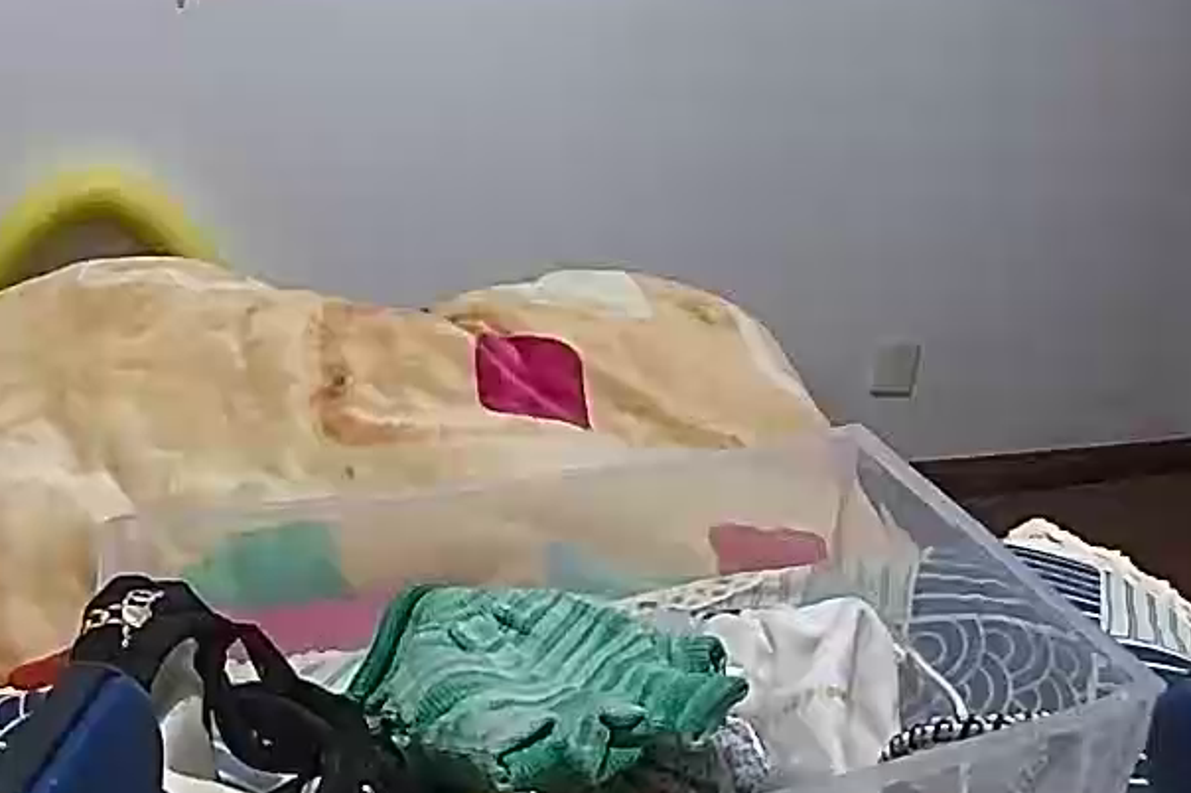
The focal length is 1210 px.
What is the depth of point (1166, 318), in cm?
232.1
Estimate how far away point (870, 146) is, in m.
1.908
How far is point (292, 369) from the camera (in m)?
0.806
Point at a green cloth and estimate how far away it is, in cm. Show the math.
Pixel: (519, 693)
Edges: (350, 684), (740, 699)
Span in pixels = √((740 - 350)² + (699 - 684)²) = 390 px
Real span ≈ 9.3 cm
Distance = focal length × real span / span in pixels = 1210 × 9.3 / 390 = 28.9 cm
